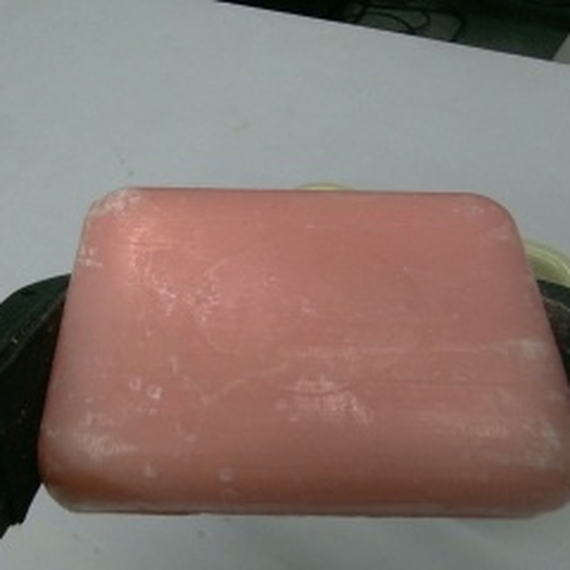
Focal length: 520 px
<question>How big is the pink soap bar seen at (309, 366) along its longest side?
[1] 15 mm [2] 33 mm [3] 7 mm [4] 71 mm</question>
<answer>4</answer>
